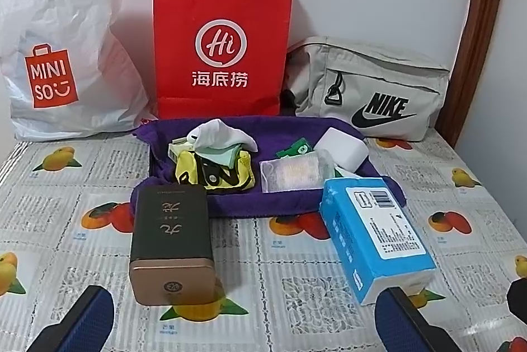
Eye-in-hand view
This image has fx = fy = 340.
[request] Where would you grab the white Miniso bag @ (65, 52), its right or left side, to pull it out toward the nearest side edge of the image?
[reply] Left.
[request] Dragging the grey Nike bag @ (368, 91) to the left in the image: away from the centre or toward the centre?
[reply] Toward the centre.
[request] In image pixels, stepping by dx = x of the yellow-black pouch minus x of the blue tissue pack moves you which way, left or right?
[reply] Left.
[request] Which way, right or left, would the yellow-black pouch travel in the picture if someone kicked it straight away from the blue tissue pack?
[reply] Left.
